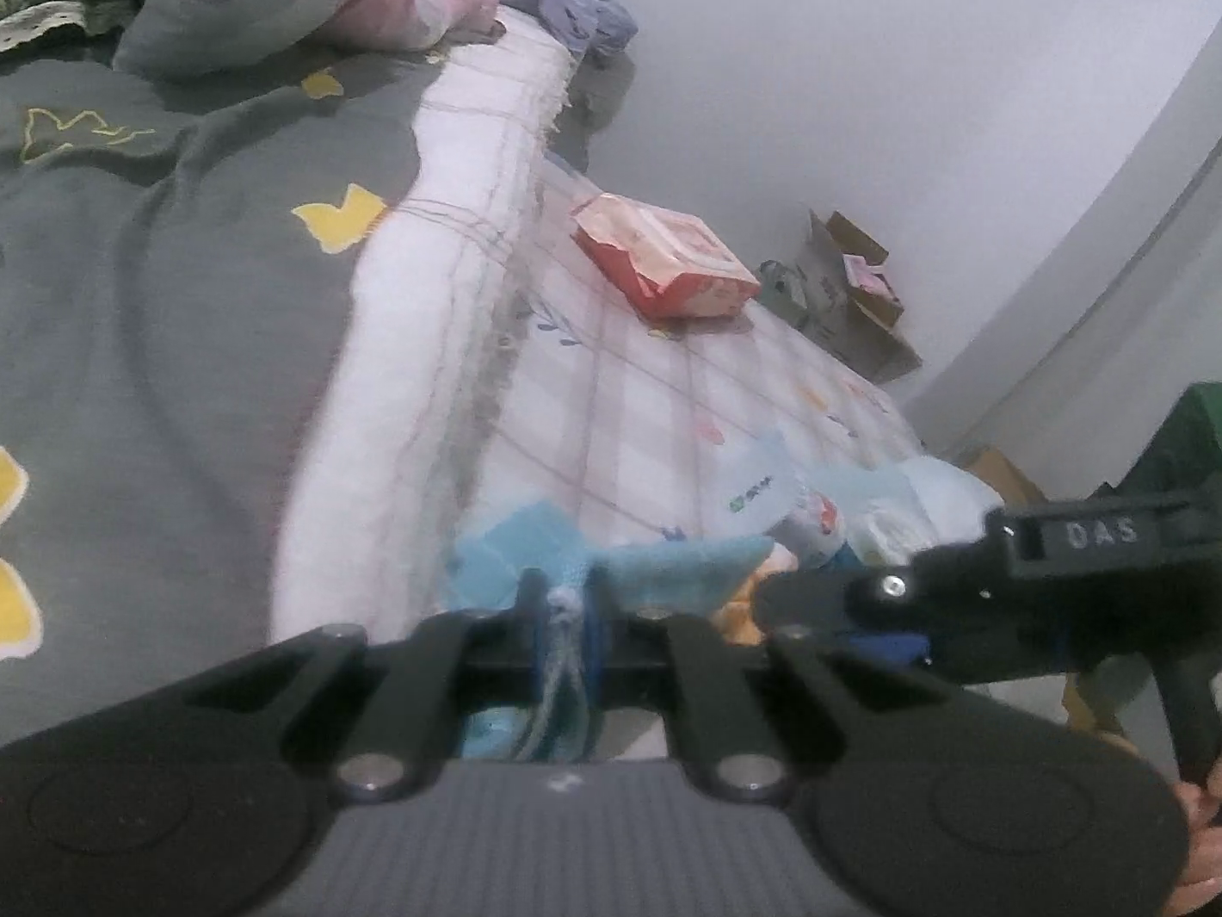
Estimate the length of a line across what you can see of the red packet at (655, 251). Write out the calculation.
True span ≈ 15.6 cm
Edges: (601, 192), (720, 320)
Span in pixels = √((720 − 601)² + (320 − 192)²) = 175 px
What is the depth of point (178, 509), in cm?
13.1
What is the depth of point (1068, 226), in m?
1.325
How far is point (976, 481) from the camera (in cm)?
35.9
